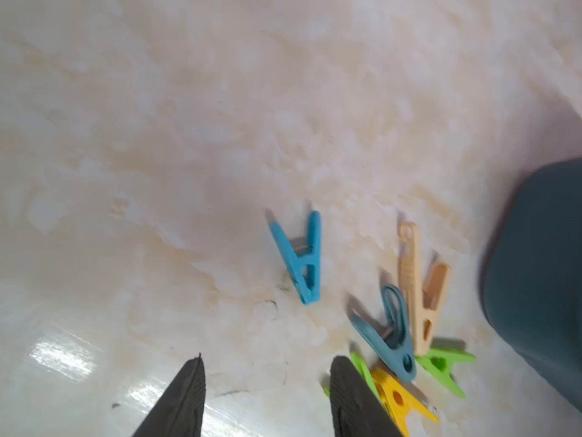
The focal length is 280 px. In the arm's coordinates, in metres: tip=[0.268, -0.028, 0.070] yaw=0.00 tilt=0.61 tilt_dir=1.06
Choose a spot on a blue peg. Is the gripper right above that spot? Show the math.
Blue peg: at (300, 258)
Going straight down, the gripper lands at: (226, 327)
Gap right in the image ~ 0.038 m
Gap up in the image ~ 0.033 m
Image right, in the arm's axes = (cos(yaw), sin(yaw)) = (cos(0.00), sin(0.00)) = (1.000, 0.000)
Image up, in the arm's axes = (-sin(yaw), cos(yaw)) = (0.000, 1.000)
Move = gap right * image right + gap up * image up = 0.038 * (1.000, 0.000) + 0.033 * (0.000, 1.000) = (0.038, 0.033) m
New position = tip + move = (0.268, -0.028) + (0.038, 0.033) = (0.306, 0.005) m
Distance to move = sqrt(0.038**2 + 0.033**2) = 0.050 m
Lined up (within 0.02 m)? 0.050 >= 0.02, so no
